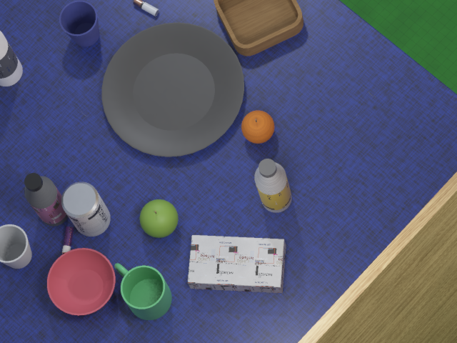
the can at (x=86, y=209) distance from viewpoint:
298 cm
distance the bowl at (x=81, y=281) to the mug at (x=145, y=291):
12 cm
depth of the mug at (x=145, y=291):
304 cm
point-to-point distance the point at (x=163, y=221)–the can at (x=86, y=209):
14 cm
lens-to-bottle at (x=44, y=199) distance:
298 cm
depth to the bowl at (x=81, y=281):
306 cm
